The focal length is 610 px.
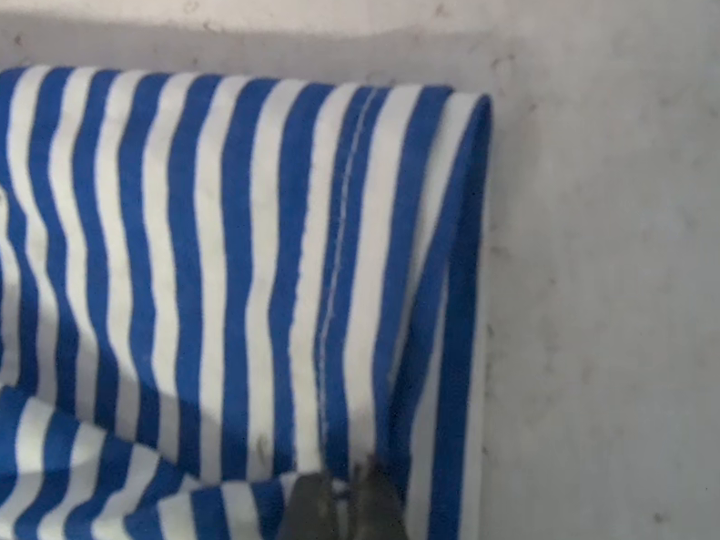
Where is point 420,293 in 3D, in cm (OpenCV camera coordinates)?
(0.9, 0.3, 9.4)

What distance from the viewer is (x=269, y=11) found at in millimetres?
99

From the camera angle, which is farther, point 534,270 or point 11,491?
point 11,491

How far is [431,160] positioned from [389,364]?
0.095 ft

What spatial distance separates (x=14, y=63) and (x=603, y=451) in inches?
4.90

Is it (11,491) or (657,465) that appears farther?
(11,491)

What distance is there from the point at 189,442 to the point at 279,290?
0.032m

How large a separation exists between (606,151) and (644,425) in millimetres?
37

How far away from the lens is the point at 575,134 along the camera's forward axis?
9.0 cm

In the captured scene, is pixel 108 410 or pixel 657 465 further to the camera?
pixel 108 410

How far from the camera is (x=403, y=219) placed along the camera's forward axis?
0.091 m

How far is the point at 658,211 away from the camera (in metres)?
0.089

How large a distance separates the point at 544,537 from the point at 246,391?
0.051m

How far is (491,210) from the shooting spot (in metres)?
0.095

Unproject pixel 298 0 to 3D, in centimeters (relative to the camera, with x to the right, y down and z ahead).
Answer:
(-1.1, -4.3, 9.8)

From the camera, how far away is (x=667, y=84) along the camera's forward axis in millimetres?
85

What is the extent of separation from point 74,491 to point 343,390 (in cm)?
5.4

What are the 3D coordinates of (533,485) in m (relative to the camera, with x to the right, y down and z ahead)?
(0.026, 0.030, 0.101)

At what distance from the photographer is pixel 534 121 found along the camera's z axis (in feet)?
0.298

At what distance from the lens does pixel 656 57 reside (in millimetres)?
85

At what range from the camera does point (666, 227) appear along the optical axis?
89 millimetres
